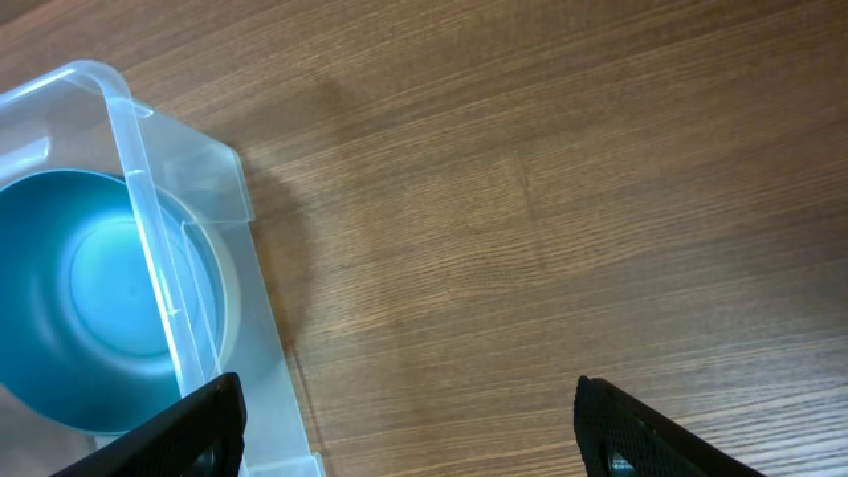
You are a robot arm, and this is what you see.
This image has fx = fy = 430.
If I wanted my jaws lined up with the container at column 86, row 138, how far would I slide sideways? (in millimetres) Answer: 231 millimetres to the left
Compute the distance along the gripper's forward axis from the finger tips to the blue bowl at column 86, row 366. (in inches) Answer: 8 inches
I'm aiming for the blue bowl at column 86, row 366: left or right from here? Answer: left
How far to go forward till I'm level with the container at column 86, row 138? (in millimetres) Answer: 222 millimetres
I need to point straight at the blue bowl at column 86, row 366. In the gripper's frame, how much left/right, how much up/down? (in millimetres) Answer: 281 millimetres to the left, then 175 millimetres down
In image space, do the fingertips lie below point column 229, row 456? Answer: no
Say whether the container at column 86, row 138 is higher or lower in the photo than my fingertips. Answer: higher
